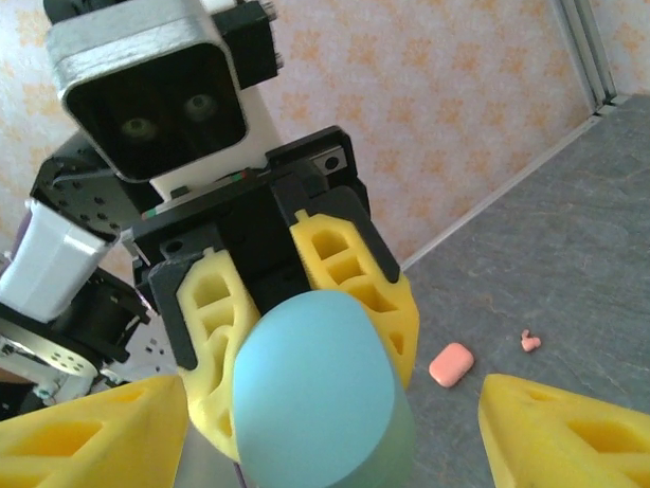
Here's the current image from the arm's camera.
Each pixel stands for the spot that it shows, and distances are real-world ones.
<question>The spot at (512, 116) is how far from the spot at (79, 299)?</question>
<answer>around 76.3 centimetres</answer>
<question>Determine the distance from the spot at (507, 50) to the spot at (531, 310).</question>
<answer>around 46.4 centimetres</answer>
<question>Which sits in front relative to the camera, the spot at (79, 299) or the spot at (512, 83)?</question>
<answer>the spot at (79, 299)</answer>
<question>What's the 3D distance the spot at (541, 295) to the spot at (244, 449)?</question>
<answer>around 56.6 centimetres</answer>
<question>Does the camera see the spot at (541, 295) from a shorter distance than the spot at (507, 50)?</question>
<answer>yes</answer>
